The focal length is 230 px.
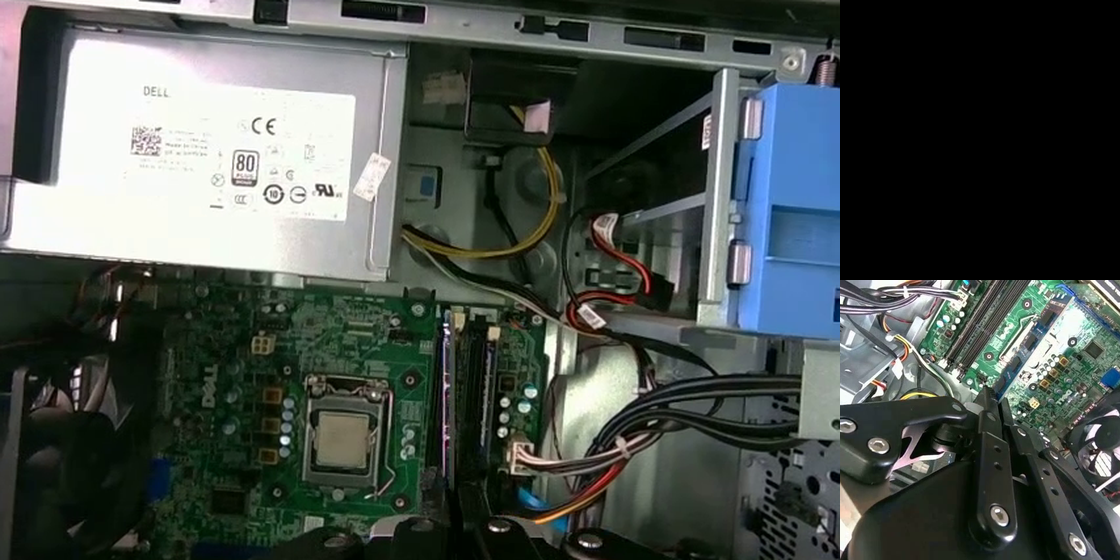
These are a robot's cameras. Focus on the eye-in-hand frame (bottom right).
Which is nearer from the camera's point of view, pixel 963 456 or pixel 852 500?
pixel 852 500

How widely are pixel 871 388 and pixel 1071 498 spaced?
9.34 inches

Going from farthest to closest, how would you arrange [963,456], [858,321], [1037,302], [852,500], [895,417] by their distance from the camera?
[1037,302], [858,321], [963,456], [895,417], [852,500]

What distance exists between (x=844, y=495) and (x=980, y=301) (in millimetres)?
251

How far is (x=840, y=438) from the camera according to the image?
68 mm

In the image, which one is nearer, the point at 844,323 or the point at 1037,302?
the point at 844,323

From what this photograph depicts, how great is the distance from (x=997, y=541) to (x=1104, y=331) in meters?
0.301

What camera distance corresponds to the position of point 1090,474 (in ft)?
0.795

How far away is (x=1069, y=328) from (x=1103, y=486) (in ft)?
0.605

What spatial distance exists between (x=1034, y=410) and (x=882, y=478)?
0.292 meters

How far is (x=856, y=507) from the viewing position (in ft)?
0.209

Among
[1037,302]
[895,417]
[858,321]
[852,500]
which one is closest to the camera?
[852,500]

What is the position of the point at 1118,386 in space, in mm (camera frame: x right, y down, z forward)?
(157, -38, 264)

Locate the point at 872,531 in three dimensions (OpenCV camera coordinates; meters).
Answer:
(-0.025, 0.026, 0.054)

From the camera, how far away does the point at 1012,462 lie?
0.109 meters

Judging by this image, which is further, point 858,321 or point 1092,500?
point 858,321

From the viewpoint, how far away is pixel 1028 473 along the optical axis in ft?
0.313

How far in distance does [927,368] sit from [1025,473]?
0.786ft

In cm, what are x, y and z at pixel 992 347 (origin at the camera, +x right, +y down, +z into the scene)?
(1.5, -9.2, 29.2)

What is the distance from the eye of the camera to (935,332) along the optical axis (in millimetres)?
283

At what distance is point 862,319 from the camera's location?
230 mm

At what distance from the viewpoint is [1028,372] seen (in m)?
0.306

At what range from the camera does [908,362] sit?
0.311 m
